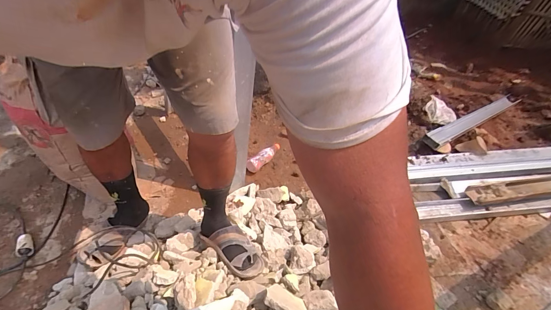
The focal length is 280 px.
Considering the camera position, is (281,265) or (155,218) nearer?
(281,265)

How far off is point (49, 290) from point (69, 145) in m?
0.41

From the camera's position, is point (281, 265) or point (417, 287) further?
point (281, 265)

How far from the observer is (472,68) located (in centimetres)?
237.5

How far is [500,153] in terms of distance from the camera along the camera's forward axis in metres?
1.39

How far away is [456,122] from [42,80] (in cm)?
169.9

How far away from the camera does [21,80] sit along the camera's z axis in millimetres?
698

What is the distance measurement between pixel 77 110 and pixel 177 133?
0.73 metres

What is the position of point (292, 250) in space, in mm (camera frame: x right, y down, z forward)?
(49, 292, 865)

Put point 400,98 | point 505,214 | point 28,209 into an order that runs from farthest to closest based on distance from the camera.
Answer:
point 505,214 > point 28,209 > point 400,98

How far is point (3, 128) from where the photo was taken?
3.846 feet

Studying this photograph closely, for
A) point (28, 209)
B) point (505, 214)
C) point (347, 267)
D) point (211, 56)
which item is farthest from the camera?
point (505, 214)

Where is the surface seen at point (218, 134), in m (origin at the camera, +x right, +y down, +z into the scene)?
(-0.117, -0.042, 0.567)

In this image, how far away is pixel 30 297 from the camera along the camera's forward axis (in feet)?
2.45

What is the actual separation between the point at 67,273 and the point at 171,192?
395mm

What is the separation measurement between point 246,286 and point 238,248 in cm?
13.9

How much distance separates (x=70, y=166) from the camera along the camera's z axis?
85.8cm

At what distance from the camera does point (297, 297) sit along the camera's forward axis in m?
0.70

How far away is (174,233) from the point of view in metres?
0.91

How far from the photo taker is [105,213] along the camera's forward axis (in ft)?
3.13

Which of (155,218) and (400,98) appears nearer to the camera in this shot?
(400,98)

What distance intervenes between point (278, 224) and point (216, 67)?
0.61 m

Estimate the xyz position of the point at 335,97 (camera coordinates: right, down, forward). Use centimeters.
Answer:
(4.1, -4.0, 20.0)
